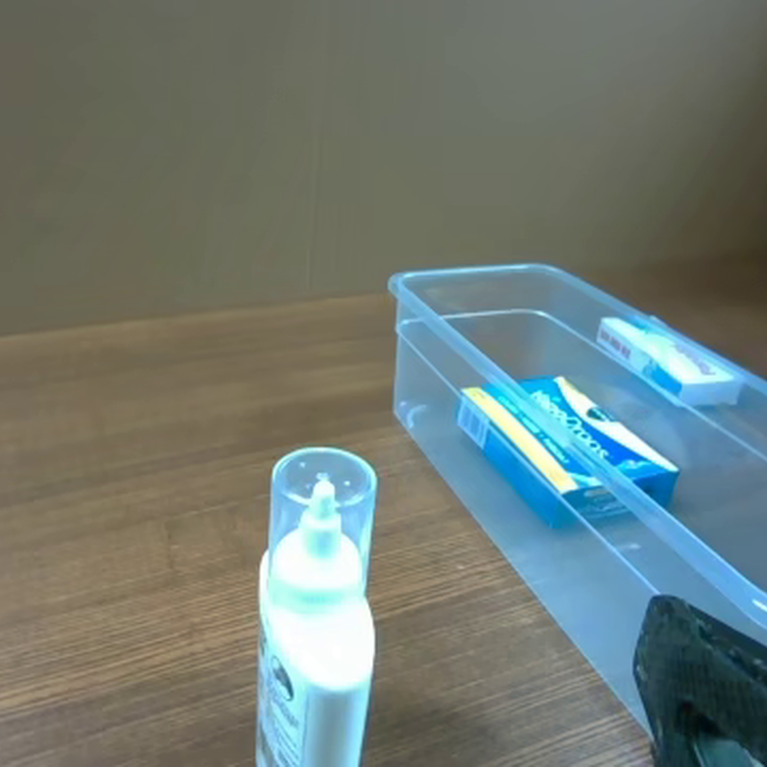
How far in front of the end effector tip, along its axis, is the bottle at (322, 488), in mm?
About 87 millimeters

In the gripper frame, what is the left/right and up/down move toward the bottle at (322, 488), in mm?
Right by 4 millimeters; down by 37 millimeters

